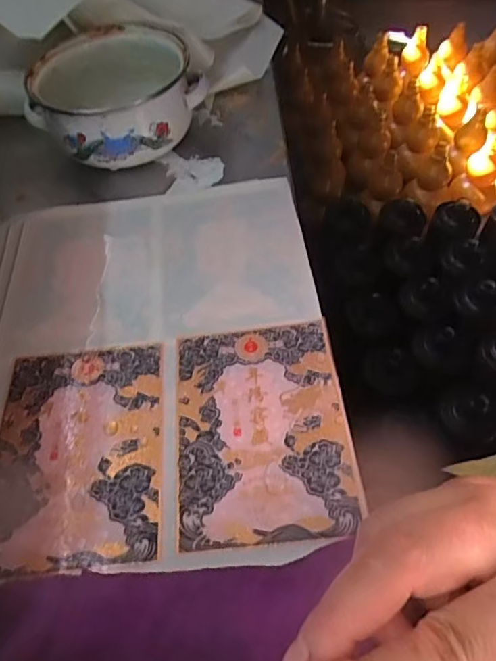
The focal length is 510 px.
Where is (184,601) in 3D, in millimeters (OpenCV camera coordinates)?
(-26, 109, 205)

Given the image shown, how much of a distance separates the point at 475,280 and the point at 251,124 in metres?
0.493

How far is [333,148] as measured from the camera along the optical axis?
1.063 metres

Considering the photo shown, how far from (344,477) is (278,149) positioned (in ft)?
0.965

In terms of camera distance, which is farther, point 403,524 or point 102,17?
point 102,17

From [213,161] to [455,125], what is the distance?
992mm

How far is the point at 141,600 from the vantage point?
0.203 m

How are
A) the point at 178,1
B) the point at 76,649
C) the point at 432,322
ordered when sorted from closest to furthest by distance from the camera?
1. the point at 76,649
2. the point at 178,1
3. the point at 432,322

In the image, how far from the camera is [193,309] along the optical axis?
35.2 cm

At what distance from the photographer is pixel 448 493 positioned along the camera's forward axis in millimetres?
187

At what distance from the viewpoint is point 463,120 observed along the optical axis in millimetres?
1188

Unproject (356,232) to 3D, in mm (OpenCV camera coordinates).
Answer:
(178, -162, 841)

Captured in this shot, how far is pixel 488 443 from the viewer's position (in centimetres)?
69.9

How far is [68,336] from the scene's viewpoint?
34.2cm

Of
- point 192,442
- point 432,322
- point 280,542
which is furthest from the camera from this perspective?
point 432,322

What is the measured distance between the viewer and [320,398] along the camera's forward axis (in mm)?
302

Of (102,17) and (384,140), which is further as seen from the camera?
(384,140)

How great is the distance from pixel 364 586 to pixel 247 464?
12.7cm

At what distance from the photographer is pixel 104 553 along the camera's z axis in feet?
0.843

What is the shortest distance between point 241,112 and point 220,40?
0.344ft

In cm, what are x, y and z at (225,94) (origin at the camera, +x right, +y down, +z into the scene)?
(-2.2, -23.1, 50.2)

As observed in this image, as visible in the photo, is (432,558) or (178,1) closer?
(432,558)

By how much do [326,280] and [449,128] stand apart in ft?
2.249
